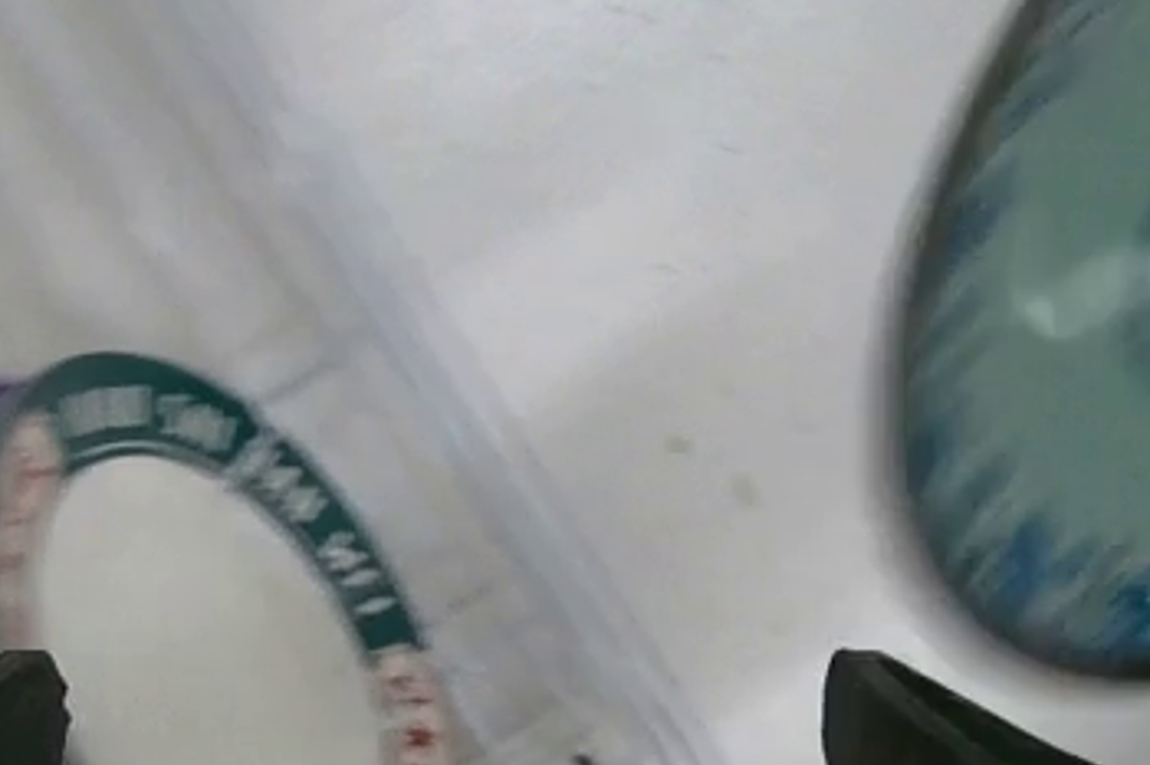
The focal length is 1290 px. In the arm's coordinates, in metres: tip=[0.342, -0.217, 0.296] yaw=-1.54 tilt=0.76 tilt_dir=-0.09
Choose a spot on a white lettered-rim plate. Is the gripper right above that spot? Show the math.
White lettered-rim plate: pixel (228, 684)
Where the gripper would land: (372, 470)
Gap right in the image: about -0.042 m
Gap up in the image: about -0.049 m
Image right, in the arm's axes = (cos(yaw), sin(yaw)) = (cos(-1.54), sin(-1.54)) = (0.031, -1.000)
Image up, in the arm's axes = (-sin(yaw), cos(yaw)) = (1.000, 0.031)
Move = gap right * image right + gap up * image up = -0.042 * (0.031, -1.000) + (-0.049) * (1.000, 0.031) = (-0.050, 0.040) m
Goal = tip + move = (0.342, -0.217) + (-0.050, 0.040) = (0.292, -0.177) m
Length of the move = sqrt((-0.050)^2 + 0.040^2) = 0.064 m
Lined up (within 0.02 m)? 0.064 >= 0.02, so no
